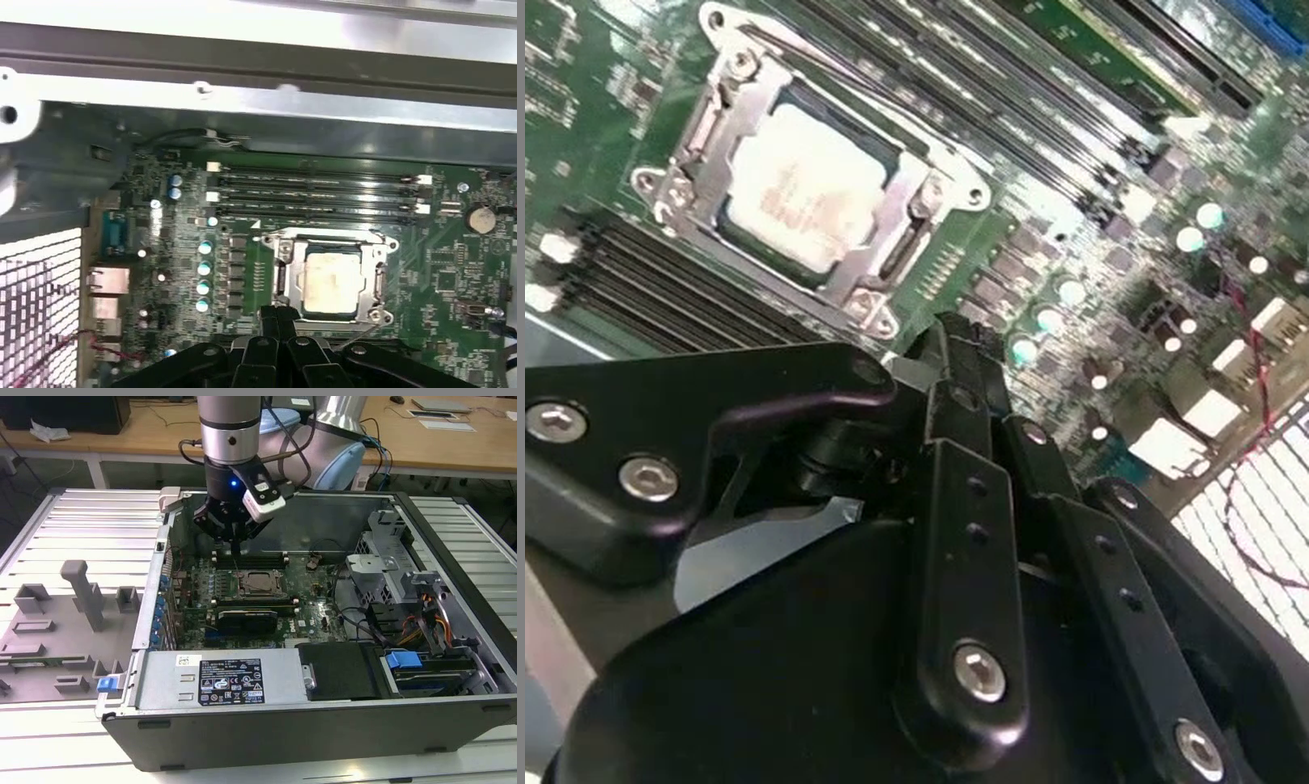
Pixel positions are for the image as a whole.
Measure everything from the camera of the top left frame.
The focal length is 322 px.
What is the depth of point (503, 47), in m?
0.263
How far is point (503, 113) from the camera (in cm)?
8.8
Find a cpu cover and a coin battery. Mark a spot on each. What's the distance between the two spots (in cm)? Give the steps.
Cpu cover: pixel (373, 283), depth: about 23.3 cm
Coin battery: pixel (482, 219), depth: about 23.7 cm
Gap in the image plane: about 9.5 cm
Depth gap = 23.7 - 23.3 = 0.4 cm
Total distance = sqrt(gap in the image plane^2 + depth gap^2) = sqrt(9.5^2 + 0.4^2) = 9.5 cm
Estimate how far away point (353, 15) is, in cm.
25.9
